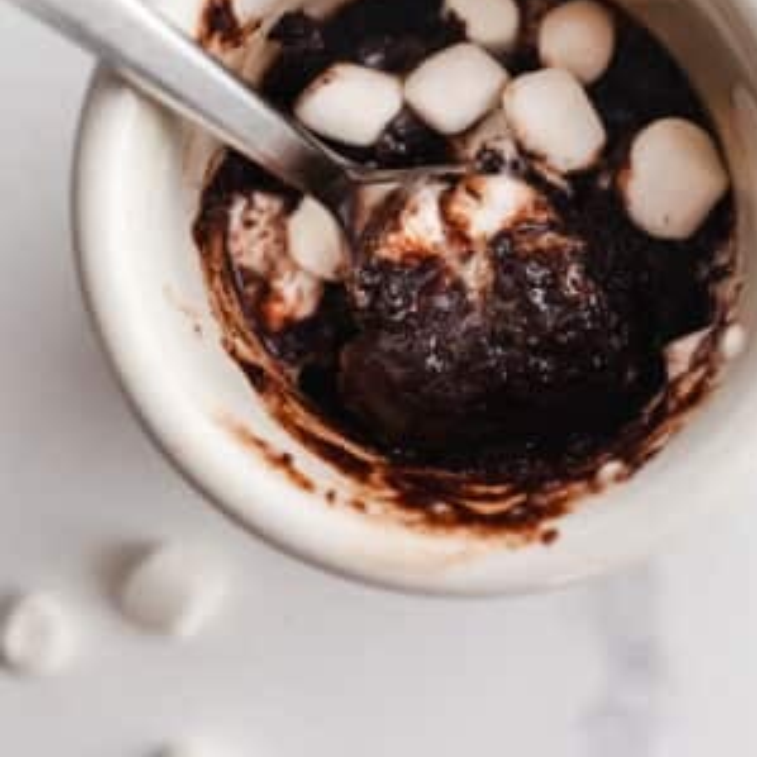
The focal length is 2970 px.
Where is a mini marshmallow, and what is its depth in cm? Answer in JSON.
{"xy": [272, 259], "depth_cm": 36.8}
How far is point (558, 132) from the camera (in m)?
0.364
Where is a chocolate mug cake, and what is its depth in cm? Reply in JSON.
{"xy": [489, 251], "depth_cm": 36.2}
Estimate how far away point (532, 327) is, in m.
0.359
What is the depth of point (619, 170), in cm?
36.5
